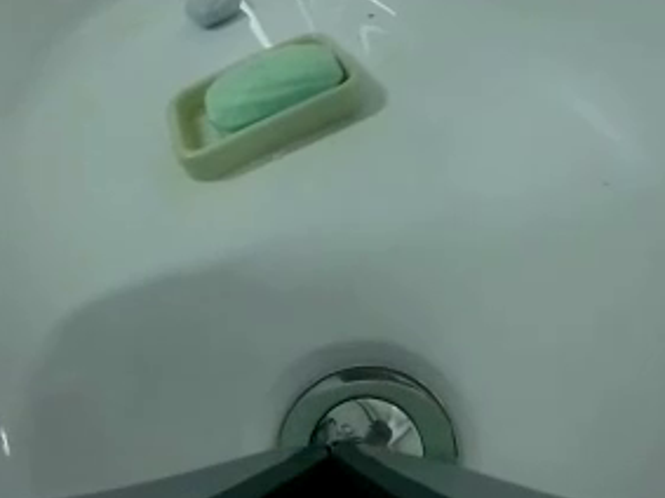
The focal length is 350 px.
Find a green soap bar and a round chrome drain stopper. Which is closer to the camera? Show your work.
Green soap bar: pixel (280, 78), depth ≈ 20.1 cm
Round chrome drain stopper: pixel (374, 407), depth ≈ 14.3 cm
Comparison: 14.3 < 20.1
Answer: round chrome drain stopper
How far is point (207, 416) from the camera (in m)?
0.159
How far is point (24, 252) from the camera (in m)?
0.237
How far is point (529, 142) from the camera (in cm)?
17.9
